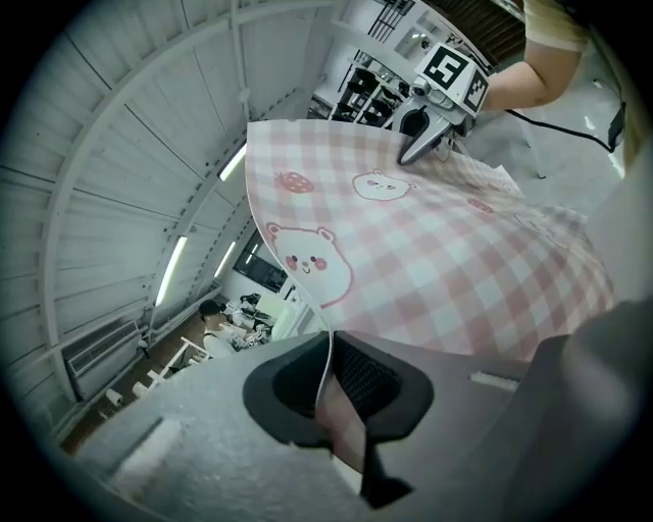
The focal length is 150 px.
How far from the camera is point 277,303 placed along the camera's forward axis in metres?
1.530

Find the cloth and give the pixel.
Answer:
(439, 266)
